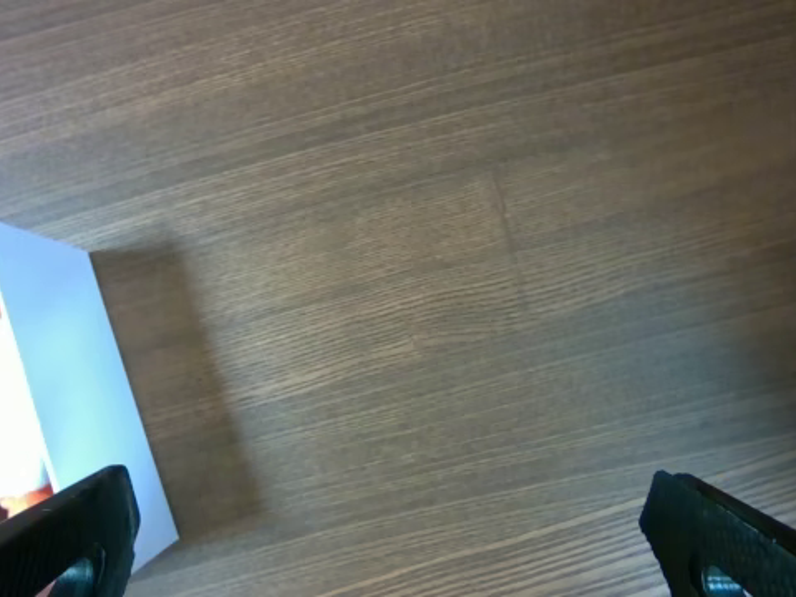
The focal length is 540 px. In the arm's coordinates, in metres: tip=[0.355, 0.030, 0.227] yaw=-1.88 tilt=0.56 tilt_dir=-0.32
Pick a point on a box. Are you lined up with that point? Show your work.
Box: at (55, 317)
Spot straight below the gripper: (403, 406)
Gap right in the image: about -0.185 m
Gap up in the image: about 0.048 m
Image right, in the arm's axes = (cos(yaw), sin(yaw)) = (cos(-1.88), sin(-1.88)) = (-0.304, -0.953)
Image up, in the arm's axes = (-sin(yaw), cos(yaw)) = (0.953, -0.304)
Move = gap right * image right + gap up * image up = -0.185 * (-0.304, -0.953) + 0.048 * (0.953, -0.304) = (0.102, 0.162) m
New position = tip + move = (0.355, 0.030) + (0.102, 0.162) = (0.457, 0.192) m
Distance to move = sqrt(0.102^2 + 0.162^2) = 0.191 m
Lined up (within 0.02 m)? 0.191 >= 0.02, so no
